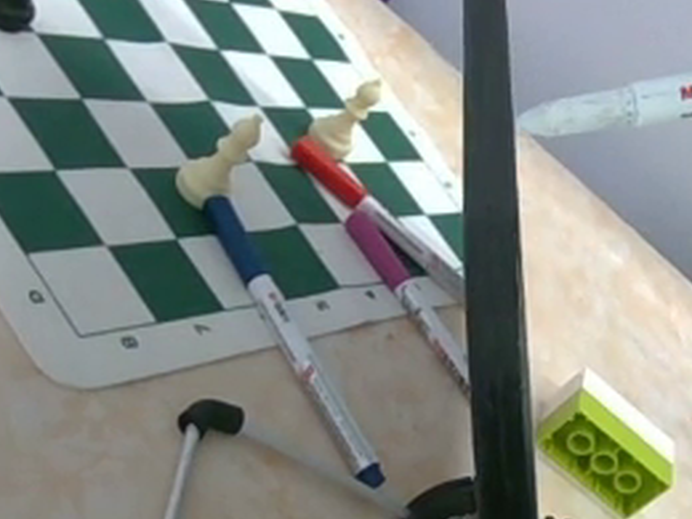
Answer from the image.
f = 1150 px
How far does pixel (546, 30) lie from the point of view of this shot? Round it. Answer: About 84 centimeters.
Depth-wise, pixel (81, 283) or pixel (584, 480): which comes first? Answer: Pixel (81, 283).
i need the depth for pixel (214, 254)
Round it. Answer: About 49 centimeters.
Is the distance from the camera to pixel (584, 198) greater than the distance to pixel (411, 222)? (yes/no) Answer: Yes.
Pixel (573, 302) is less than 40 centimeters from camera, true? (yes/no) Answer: No.
